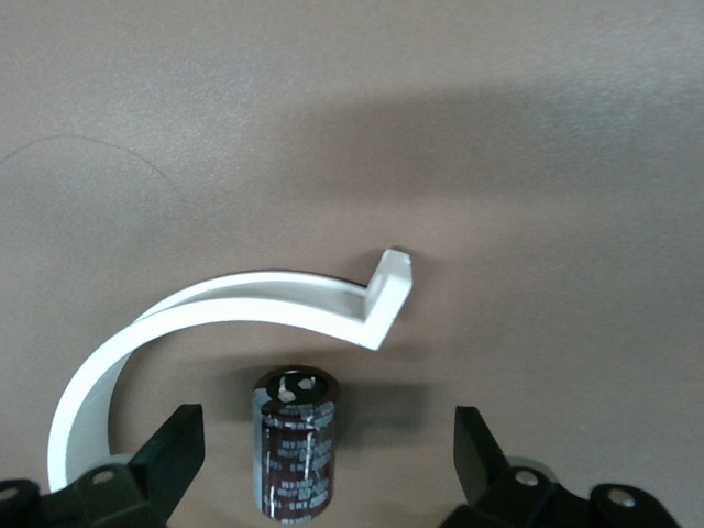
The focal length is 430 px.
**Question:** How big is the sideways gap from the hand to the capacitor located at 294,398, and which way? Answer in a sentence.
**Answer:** Laterally, the capacitor located at 294,398 lies away from the gripper tips by 0.4 in to the left.

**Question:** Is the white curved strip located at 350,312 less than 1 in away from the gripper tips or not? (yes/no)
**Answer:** No

